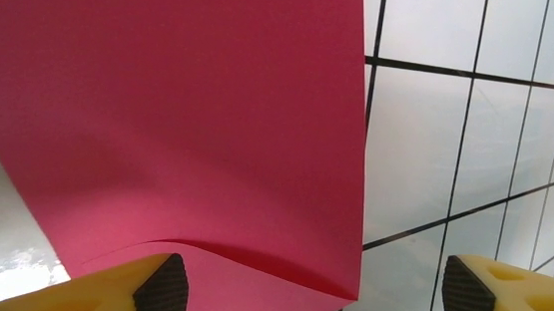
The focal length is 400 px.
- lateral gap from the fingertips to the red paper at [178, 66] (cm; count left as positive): 4.3
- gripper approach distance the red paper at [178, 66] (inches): 2.0
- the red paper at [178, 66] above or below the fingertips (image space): above
